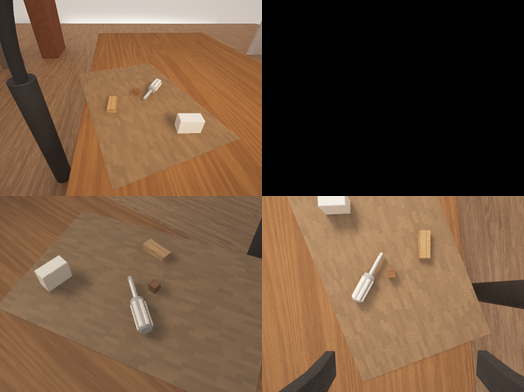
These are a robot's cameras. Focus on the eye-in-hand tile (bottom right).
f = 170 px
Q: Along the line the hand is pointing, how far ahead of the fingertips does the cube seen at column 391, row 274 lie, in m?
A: 0.258
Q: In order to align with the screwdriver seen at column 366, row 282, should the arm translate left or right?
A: left
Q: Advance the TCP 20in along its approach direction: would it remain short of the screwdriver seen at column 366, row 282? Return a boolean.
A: false
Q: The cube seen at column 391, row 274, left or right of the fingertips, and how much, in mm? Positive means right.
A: -13
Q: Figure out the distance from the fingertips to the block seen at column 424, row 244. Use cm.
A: 30.0
